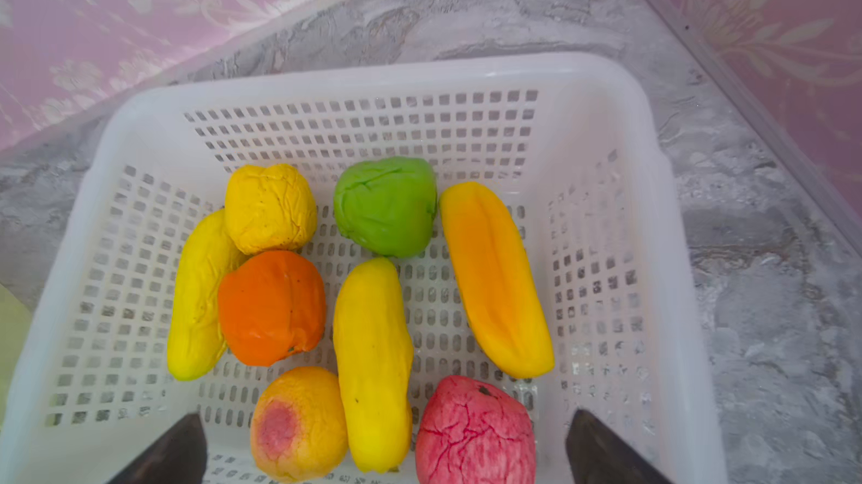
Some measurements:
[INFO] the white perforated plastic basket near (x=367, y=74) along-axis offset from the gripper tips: 18.3cm
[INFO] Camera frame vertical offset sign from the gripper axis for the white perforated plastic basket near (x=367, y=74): up
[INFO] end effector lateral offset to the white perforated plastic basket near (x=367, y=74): 0.7cm left
